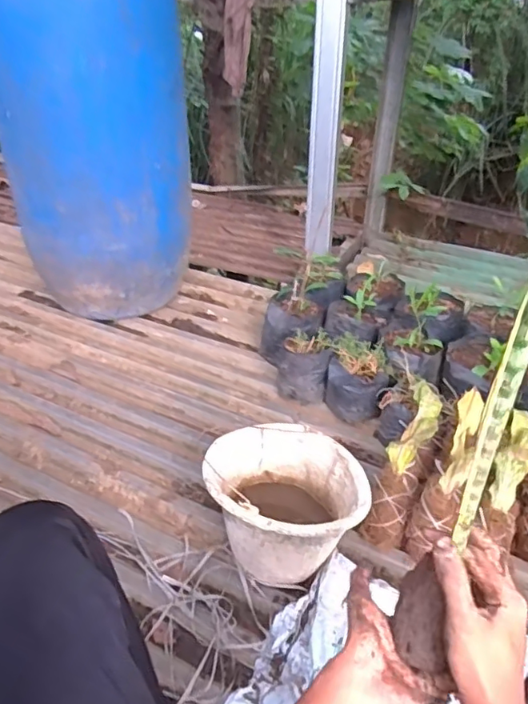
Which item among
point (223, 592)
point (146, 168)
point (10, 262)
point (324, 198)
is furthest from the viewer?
point (10, 262)

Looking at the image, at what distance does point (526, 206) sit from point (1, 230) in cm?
173.9

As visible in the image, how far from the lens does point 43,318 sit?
1526 millimetres

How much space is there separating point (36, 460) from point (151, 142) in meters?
0.744

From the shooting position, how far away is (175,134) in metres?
1.278

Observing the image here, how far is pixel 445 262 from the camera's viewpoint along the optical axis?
71.27 inches

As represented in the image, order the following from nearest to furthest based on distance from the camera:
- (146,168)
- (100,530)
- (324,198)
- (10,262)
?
(100,530)
(146,168)
(324,198)
(10,262)

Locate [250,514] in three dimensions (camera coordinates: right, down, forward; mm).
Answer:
(-18, 222, 753)

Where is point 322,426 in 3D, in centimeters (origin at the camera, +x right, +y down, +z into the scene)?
(12.5, 16.1, 118.5)

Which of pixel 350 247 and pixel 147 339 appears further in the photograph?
pixel 350 247

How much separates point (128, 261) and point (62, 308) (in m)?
0.270

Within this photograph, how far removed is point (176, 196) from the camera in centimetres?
133.8

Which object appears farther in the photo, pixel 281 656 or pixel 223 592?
pixel 223 592

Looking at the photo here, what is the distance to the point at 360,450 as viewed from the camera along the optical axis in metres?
1.130

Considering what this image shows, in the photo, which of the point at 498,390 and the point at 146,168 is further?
the point at 146,168

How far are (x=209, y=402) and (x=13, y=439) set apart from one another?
41.5 centimetres

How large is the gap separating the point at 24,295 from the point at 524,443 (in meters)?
1.377

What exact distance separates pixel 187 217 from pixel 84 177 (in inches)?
10.32

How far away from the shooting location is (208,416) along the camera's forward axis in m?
1.201

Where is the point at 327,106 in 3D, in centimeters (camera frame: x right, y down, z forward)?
(15.5, -59.7, 133.8)

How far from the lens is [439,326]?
125.2 cm

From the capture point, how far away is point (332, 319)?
124.1cm

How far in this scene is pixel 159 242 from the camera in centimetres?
138.0
